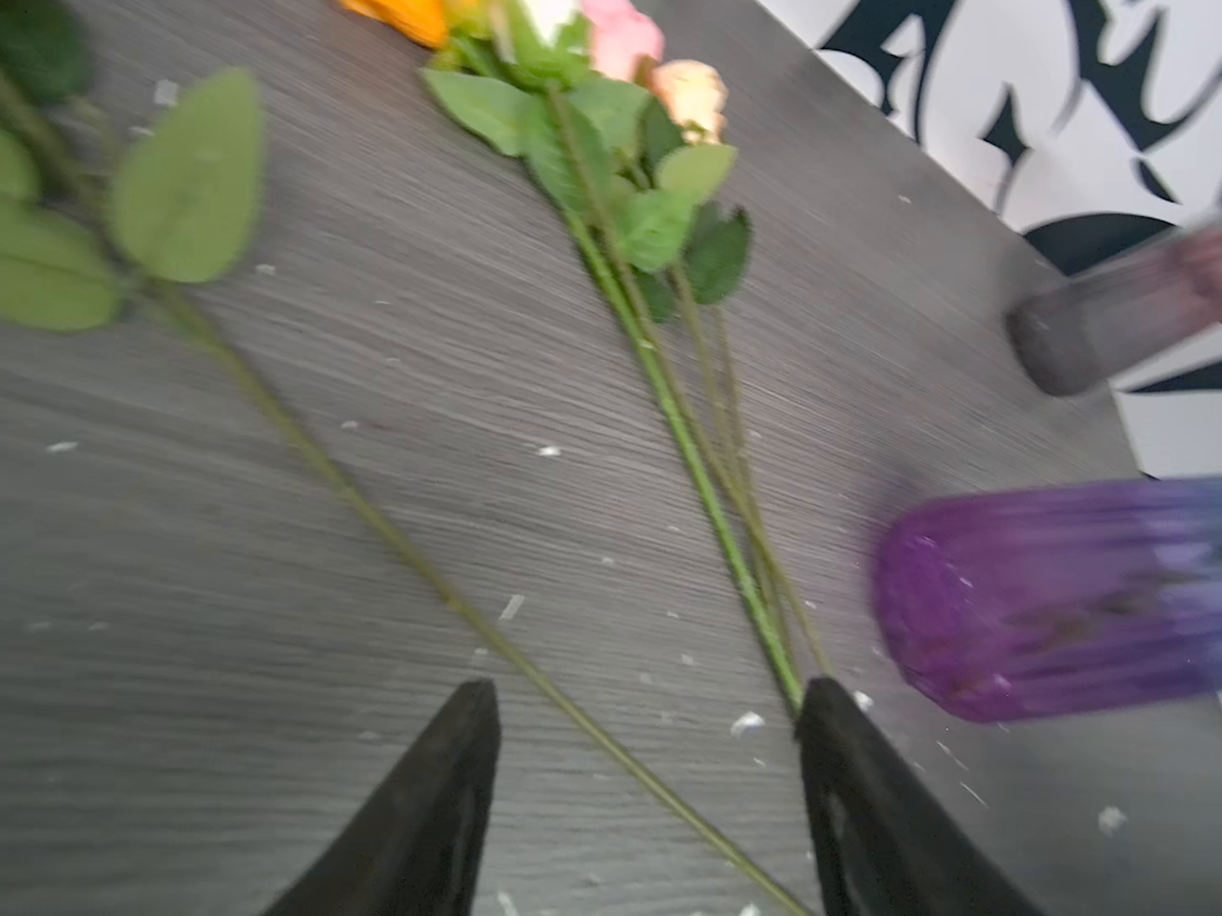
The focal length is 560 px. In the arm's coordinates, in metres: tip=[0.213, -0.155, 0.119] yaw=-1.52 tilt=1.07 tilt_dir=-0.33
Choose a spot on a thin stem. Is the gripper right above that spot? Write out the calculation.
Thin stem: pixel (614, 272)
Where the gripper would land: (437, 718)
Error right in the image ~ 0.054 m
Error up in the image ~ 0.182 m
Image right, in the arm's axes = (cos(yaw), sin(yaw)) = (cos(-1.52), sin(-1.52)) = (0.051, -0.999)
Image up, in the arm's axes = (-sin(yaw), cos(yaw)) = (0.999, 0.051)
Move = error right * image right + error up * image up = 0.054 * (0.051, -0.999) + 0.182 * (0.999, 0.051) = (0.185, -0.045) m
New position = tip + move = (0.213, -0.155) + (0.185, -0.045) = (0.398, -0.200) m
Length of the move = sqrt(0.185**2 + (-0.045)**2) = 0.190 m
Lined up (within 0.02 m)? 0.190 >= 0.02, so no
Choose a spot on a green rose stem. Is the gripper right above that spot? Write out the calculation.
Green rose stem: pixel (418, 564)
Where the gripper would land: (437, 718)
Error right in the image ~ -0.014 m
Error up in the image ~ 0.043 m
Image right, in the arm's axes = (cos(yaw), sin(yaw)) = (cos(-1.52), sin(-1.52)) = (0.051, -0.999)
Image up, in the arm's axes = (-sin(yaw), cos(yaw)) = (0.999, 0.051)
Move = error right * image right + error up * image up = -0.014 * (0.051, -0.999) + 0.043 * (0.999, 0.051) = (0.042, 0.016) m
New position = tip + move = (0.213, -0.155) + (0.042, 0.016) = (0.255, -0.139) m
Length of the move = sqrt(0.042**2 + 0.016**2) = 0.045 m
Lined up (within 0.02 m)? 0.045 >= 0.02, so no
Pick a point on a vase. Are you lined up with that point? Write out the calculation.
Vase: pixel (1103, 595)
Where the gripper would land: (437, 718)
Error right in the image ~ 0.231 m
Error up in the image ~ 0.038 m
Image right, in the arm's axes = (cos(yaw), sin(yaw)) = (cos(-1.52), sin(-1.52)) = (0.051, -0.999)
Image up, in the arm's axes = (-sin(yaw), cos(yaw)) = (0.999, 0.051)
Move = error right * image right + error up * image up = 0.231 * (0.051, -0.999) + 0.038 * (0.999, 0.051) = (0.050, -0.229) m
New position = tip + move = (0.213, -0.155) + (0.050, -0.229) = (0.263, -0.384) m
Length of the move = sqrt(0.050**2 + (-0.229)**2) = 0.234 m
Lined up (within 0.02 m)? 0.234 >= 0.02, so no
